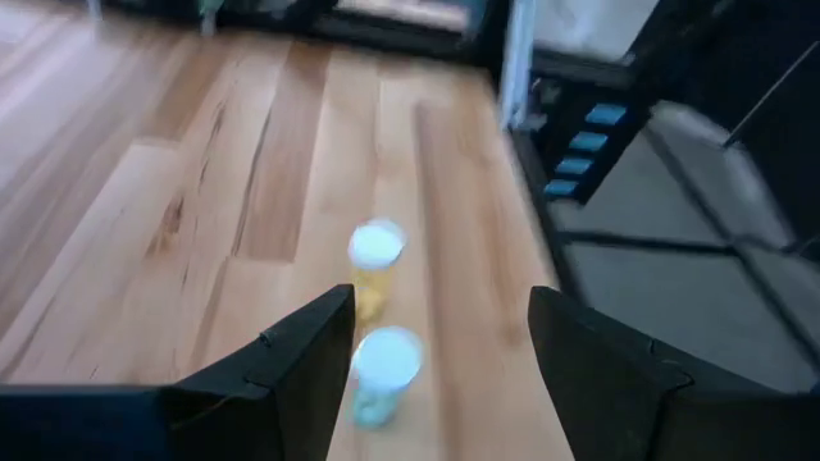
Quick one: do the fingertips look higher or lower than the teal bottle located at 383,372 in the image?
In the image, the fingertips appear higher than the teal bottle located at 383,372.
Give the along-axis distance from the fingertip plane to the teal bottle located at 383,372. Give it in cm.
Looks like 4.2 cm.
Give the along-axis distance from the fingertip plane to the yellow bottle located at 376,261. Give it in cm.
Looks like 9.3 cm.
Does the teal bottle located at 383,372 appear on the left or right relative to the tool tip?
Left, judging by the image.
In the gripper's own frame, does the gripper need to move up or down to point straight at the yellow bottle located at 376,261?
Move down.
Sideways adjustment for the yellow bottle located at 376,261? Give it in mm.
29 mm left, approximately.
